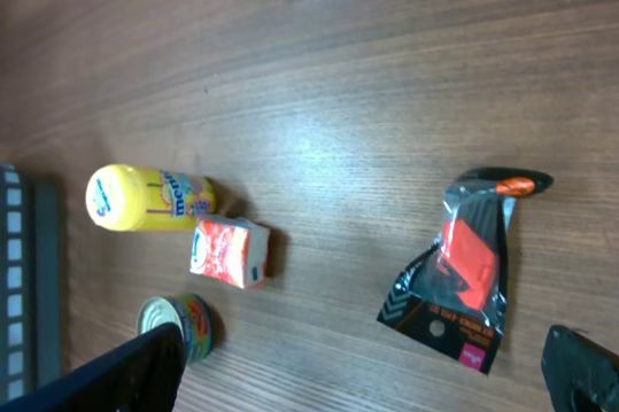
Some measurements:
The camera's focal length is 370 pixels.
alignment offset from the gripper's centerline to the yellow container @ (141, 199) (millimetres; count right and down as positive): [-184, 51]
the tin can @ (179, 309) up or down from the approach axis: down
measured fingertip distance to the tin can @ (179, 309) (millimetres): 314
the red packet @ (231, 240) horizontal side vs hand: left
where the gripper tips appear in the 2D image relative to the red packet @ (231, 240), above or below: below
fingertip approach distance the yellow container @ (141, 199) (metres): 0.206
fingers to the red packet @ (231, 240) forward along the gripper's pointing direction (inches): 7.9
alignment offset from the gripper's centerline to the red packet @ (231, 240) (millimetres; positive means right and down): [-113, 86]
